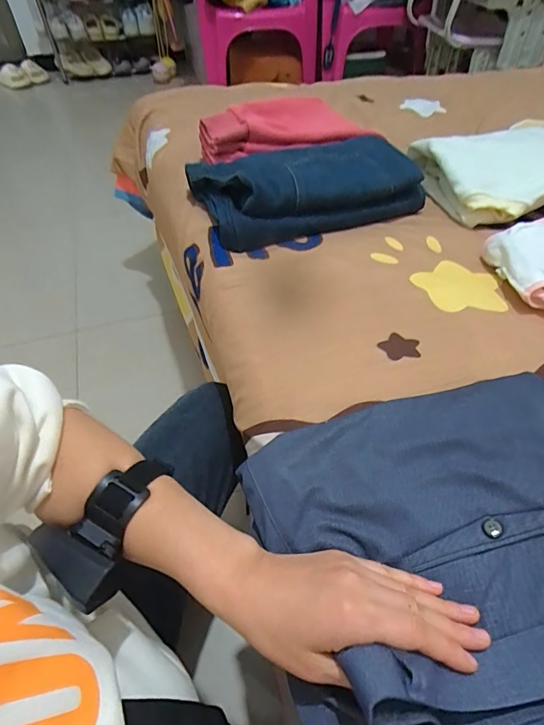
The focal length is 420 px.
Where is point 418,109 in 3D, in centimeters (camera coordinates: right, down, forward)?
(31.8, -54.4, 92.4)

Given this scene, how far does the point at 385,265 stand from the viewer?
1.859ft

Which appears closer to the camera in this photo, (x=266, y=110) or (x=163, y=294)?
(x=266, y=110)

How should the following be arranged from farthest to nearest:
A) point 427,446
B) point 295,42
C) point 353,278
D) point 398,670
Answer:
point 295,42
point 353,278
point 427,446
point 398,670

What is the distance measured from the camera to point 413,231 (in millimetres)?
626

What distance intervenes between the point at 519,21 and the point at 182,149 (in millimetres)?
1455

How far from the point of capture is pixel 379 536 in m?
0.320

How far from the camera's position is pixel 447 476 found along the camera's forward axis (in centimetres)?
33.9

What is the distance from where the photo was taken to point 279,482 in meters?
0.354

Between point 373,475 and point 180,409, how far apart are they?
31.8cm

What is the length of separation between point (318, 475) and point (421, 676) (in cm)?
15.9

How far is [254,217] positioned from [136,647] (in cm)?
50.6

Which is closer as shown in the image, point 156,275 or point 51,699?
point 51,699

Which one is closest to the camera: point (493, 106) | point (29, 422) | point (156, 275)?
point (29, 422)

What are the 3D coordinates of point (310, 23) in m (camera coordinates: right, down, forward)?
(0.174, -1.474, 1.911)

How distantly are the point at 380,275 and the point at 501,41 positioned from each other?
1.609 m

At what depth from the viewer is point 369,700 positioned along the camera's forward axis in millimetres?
213

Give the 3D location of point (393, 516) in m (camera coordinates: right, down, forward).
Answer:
(0.097, 0.123, 0.326)

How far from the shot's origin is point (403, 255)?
0.581 m

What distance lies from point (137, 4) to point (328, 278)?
8.067 feet

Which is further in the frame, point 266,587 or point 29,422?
point 29,422

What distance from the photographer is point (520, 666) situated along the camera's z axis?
251 millimetres

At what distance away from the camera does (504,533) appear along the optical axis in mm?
308
